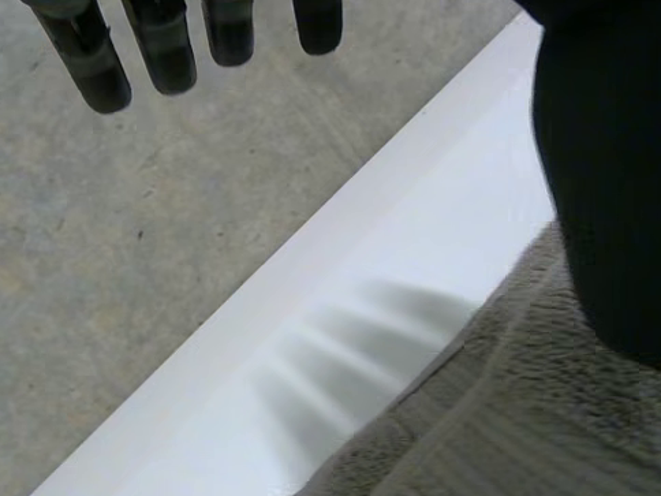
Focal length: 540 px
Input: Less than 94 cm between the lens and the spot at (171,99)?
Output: Yes
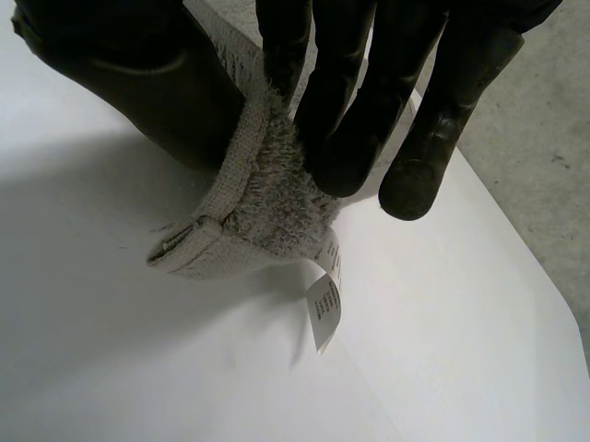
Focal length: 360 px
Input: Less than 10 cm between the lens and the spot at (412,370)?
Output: No
